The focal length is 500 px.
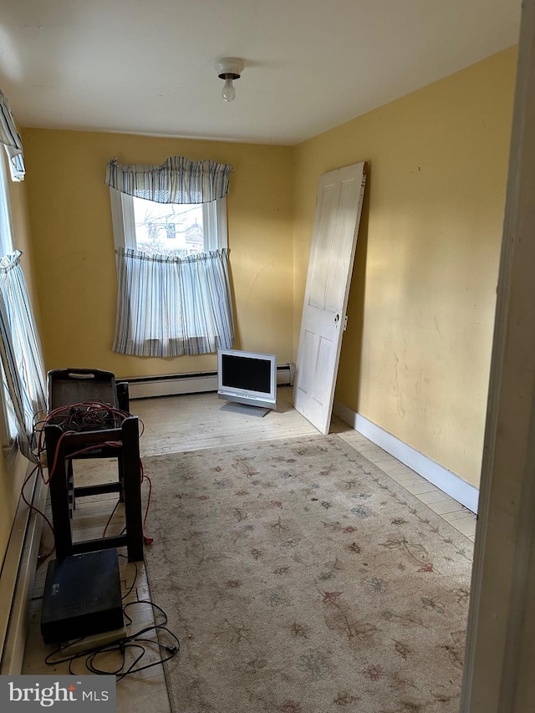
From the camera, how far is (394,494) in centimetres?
292

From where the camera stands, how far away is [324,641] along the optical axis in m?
1.84

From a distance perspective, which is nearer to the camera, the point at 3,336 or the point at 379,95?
the point at 3,336

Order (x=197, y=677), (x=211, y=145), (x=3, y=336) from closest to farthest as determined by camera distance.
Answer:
(x=197, y=677), (x=3, y=336), (x=211, y=145)

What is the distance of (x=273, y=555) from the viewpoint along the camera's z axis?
7.72ft

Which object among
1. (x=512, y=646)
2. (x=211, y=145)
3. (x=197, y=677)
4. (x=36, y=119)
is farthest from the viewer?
(x=211, y=145)

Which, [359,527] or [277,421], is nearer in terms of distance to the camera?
[359,527]

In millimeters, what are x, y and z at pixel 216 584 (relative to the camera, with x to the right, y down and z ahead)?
(-220, 992, 2152)

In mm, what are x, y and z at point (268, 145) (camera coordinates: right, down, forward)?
(12, -1983, 4645)

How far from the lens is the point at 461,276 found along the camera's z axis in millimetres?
2695

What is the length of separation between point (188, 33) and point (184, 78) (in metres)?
0.62

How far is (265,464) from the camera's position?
332cm

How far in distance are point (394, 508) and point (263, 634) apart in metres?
1.15

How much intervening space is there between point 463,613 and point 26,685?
1.59 m

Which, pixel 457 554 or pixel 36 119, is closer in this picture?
pixel 457 554

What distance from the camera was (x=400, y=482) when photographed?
3.07m

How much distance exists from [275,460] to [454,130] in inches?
88.9

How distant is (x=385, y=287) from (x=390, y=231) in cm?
37

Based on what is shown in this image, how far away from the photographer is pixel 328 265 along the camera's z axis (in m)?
3.98

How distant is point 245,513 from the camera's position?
2.71 metres

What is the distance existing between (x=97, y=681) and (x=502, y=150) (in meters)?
2.75

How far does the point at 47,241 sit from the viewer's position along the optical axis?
4160 millimetres

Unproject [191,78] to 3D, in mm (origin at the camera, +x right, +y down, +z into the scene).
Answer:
(-420, -1527, 2717)
